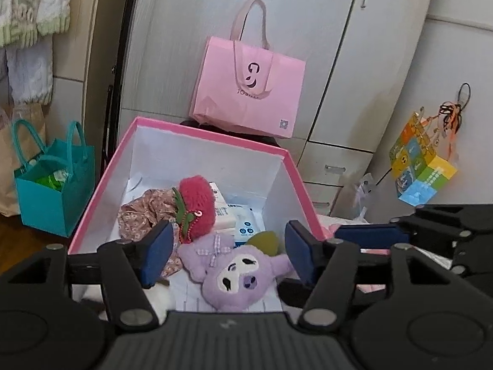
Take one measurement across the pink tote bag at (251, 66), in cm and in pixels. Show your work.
Real size ≈ 31.5 cm
Edges: (204, 56), (303, 77)
Apparent size = √((303 - 204)² + (77 - 56)²) = 101 px
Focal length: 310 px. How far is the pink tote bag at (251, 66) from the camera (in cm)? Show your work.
Depth = focal length · real size / apparent size = 310 · 31.5 / 101 = 96.7 cm
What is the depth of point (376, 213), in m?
1.168
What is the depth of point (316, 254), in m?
0.106
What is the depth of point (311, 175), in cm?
127.2
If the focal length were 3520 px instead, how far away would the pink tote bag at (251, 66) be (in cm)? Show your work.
Depth = focal length · real size / apparent size = 3520 · 31.5 / 101 = 1097.8 cm
